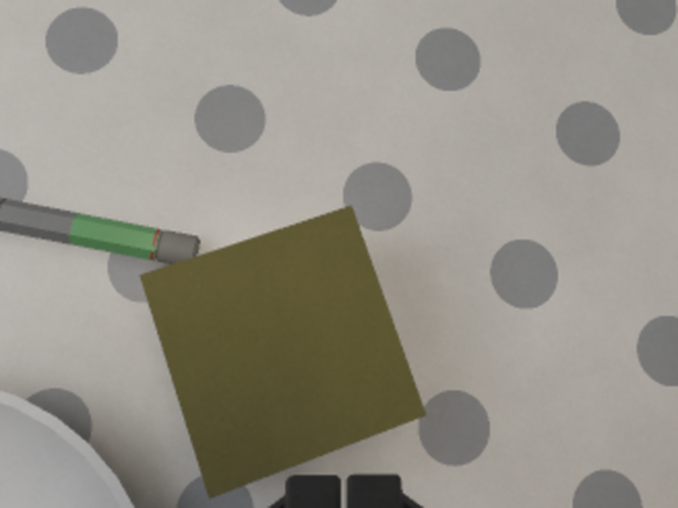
Q: distance from camera to the spot at pixel (218, 440)?
A: 0.218 m
Q: ok so the pencil at (11, 215) and the spot at pixel (670, 52), which one is further away from the camera in this shot
A: the spot at pixel (670, 52)
Q: Estimate the camera's range to the block at (280, 350).
A: 0.222 m
Q: distance camera the spot at pixel (73, 405)
A: 0.270 m
Q: camera to the spot at pixel (499, 219) distance pls
A: 0.292 m
Q: What's the distance to the spot at pixel (453, 143) from the camera position?
A: 0.294 m
Q: Please tell me the depth of the spot at pixel (519, 145) as seen from the camera.
A: 0.297 m
Q: Say the depth of the spot at pixel (36, 106).
A: 0.280 m
